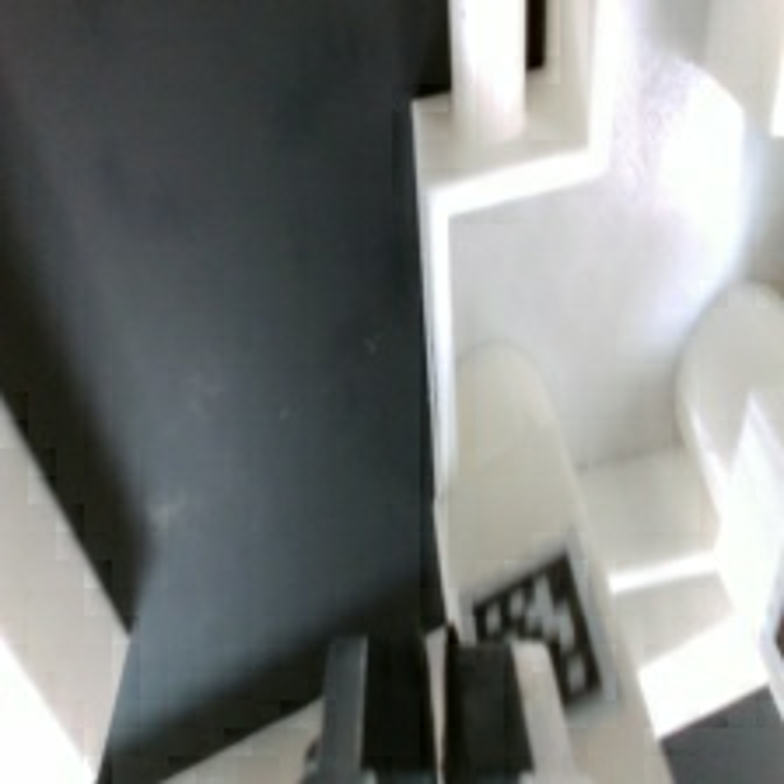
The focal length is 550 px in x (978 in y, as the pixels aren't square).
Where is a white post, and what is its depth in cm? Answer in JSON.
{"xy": [488, 36], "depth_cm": 10.4}
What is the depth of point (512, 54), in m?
0.106
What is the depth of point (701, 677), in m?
0.157
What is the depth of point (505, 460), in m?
0.127
